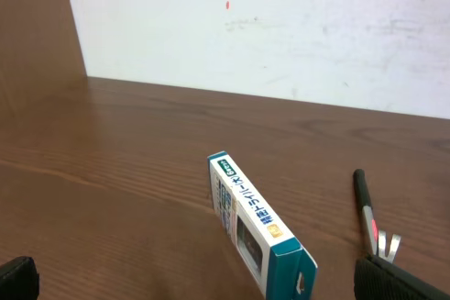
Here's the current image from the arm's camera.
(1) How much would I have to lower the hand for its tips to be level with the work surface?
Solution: 16.3 cm.
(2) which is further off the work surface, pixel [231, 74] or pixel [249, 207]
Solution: Pixel [249, 207].
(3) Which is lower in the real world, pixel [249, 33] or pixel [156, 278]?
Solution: Pixel [156, 278].
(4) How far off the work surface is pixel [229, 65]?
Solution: 5.8 cm.
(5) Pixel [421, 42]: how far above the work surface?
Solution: 12.5 cm.
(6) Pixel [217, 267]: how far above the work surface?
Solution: 0.0 cm.
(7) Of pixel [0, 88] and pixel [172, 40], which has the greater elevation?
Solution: Pixel [172, 40].
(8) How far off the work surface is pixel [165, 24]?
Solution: 12.9 cm.
